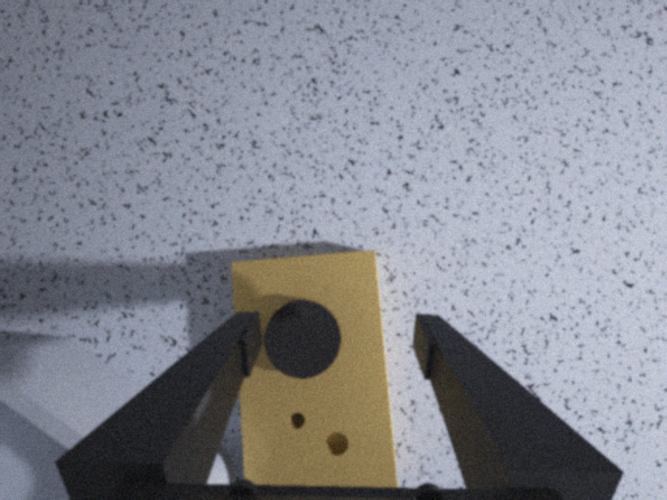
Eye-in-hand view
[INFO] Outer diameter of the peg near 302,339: 0.040 m
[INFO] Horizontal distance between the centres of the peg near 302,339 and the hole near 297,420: 0.045 m
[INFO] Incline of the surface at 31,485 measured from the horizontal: 0 degrees
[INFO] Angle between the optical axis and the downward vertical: 4 degrees
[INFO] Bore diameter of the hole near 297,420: 0.008 m
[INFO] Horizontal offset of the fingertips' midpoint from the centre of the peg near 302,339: 0.020 m
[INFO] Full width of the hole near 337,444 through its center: 0.012 m
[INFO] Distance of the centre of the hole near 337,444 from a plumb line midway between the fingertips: 0.067 m
